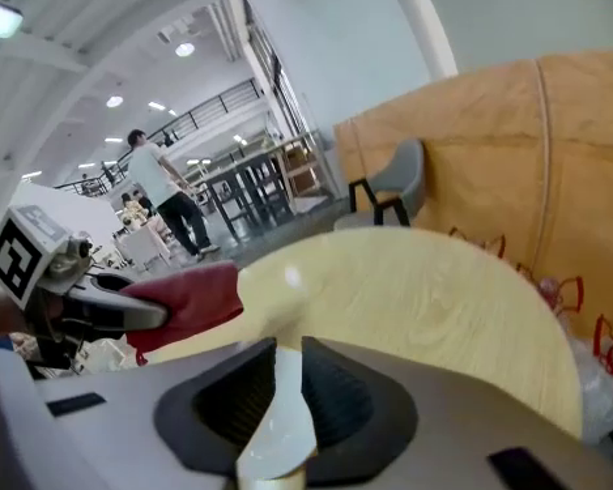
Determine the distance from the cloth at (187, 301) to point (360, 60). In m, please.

roughly 1.473 meters

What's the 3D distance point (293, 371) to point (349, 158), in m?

roughly 1.754 meters

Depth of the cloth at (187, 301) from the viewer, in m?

roughly 0.191 meters

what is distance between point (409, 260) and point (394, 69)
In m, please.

roughly 1.028 meters

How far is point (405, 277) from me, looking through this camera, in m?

roughly 0.290 meters

